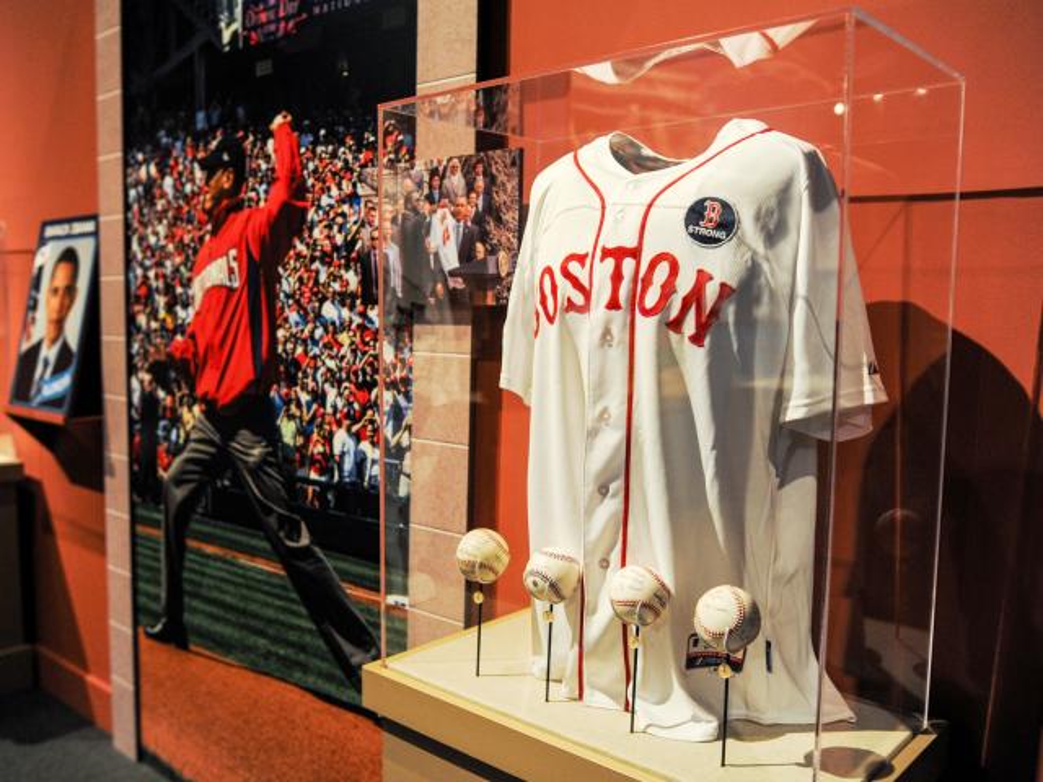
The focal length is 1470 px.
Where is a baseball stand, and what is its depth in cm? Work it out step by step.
Position in the image: (634, 680)
Opposite edges: (631, 732), (638, 624)
Span in pixels = √((638 − 631)² + (732 − 624)²) = 108 px
Physical span ≈ 12.5 cm
Distance = focal length × physical span ÷ span in pixels = 1470 × 12.5 ÷ 108 = 170.1 cm
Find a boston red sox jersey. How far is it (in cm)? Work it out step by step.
Position in the image: (686, 403)
Opposite edges: (686, 163), (696, 740)
Span in pixels = √((696 − 686)² + (740 − 163)²) = 577 px
Physical span ≈ 66.4 cm
Distance = focal length × physical span ÷ span in pixels = 1470 × 66.4 ÷ 577 = 169.2 cm
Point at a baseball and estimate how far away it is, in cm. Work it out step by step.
Position in the image: (727, 618)
Opposite edges: (703, 595), (752, 642)
Span in pixels = √((752 − 703)² + (642 − 595)²) = 68 px
Physical span ≈ 7.4 cm
Distance = focal length × physical span ÷ span in pixels = 1470 × 7.4 ÷ 68 = 160.0 cm
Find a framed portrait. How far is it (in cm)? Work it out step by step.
Position in the image: (56, 320)
Opposite edges: (38, 419), (74, 217)
Span in pixels = √((74 − 38)² + (419 − 217)²) = 205 px
Physical span ≈ 46.6 cm
Distance = focal length × physical span ÷ span in pixels = 1470 × 46.6 ÷ 205 = 334.2 cm
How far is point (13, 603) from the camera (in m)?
3.73
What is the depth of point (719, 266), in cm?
164.7
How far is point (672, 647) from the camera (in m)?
1.73
